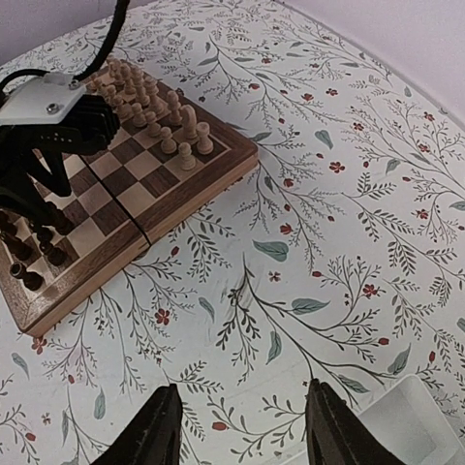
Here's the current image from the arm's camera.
1. Give the along-axis distance from the fingertip plane to the board seen at <134, 194>. In millimeters, please. Just the number.
225
2. gripper to the dark pawn seen at <33, 280>: go left or go right?
left
3. In a straight line, how far is the pale chessmen seen at <204, 144> from the fingertips in millimeters? Just the number.
265
